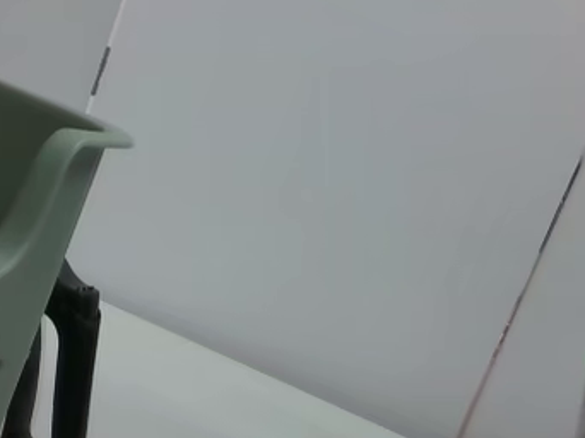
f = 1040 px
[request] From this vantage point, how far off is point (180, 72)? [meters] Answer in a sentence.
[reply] From the lens, point (180, 72) is about 0.872 metres away.
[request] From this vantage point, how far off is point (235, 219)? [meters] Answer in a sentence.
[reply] From the lens, point (235, 219) is about 0.873 metres away.
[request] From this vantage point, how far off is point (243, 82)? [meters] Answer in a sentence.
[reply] From the lens, point (243, 82) is about 0.862 metres away.
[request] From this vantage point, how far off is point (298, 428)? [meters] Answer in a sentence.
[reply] From the lens, point (298, 428) is about 0.756 metres away.
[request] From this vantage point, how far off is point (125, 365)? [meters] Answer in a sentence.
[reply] From the lens, point (125, 365) is about 0.746 metres away.
